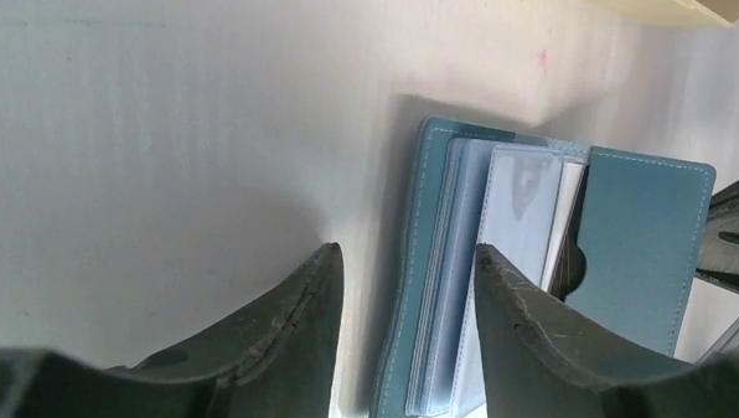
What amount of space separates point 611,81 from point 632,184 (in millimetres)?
65

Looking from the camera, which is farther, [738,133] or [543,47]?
[738,133]

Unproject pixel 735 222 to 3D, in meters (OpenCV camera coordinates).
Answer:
(0.176, 0.007, 0.241)

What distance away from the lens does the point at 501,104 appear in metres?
0.196

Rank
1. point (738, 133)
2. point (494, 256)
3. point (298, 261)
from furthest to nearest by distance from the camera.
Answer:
point (738, 133), point (298, 261), point (494, 256)

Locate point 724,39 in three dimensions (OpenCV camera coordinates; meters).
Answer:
(0.257, -0.123, 0.360)

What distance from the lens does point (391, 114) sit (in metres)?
0.160

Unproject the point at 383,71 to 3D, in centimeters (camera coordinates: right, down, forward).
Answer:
(0.4, -4.0, 15.4)

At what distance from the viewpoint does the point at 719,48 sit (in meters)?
0.355

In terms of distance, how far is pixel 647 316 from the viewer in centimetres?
22.4

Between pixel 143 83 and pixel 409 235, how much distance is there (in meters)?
0.087

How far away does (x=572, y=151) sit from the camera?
0.212 metres

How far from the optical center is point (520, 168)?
0.183 m

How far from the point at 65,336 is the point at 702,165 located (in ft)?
0.743

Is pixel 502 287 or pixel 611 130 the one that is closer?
pixel 502 287

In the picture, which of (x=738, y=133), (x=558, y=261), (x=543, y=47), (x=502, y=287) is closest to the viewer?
(x=502, y=287)

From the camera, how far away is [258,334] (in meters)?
0.087

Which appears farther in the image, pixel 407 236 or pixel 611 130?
pixel 611 130

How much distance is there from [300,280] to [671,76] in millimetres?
289

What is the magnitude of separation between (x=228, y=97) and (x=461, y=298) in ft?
0.328

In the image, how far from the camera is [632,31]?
256mm

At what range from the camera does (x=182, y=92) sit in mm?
118

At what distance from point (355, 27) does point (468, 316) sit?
0.101 meters
